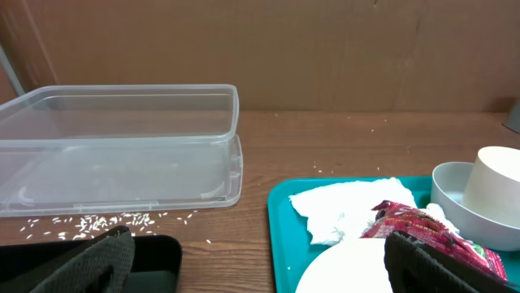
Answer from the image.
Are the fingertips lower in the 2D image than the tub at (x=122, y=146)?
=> yes
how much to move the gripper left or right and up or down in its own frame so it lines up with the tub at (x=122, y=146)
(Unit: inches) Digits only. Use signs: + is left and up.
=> (+5.8, -2.0)
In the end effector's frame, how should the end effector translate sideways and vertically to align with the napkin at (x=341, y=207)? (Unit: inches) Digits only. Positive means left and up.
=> (-3.9, -5.5)
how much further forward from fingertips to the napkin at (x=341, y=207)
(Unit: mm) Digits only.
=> 191
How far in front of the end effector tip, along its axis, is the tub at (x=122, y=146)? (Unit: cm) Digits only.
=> 18.2
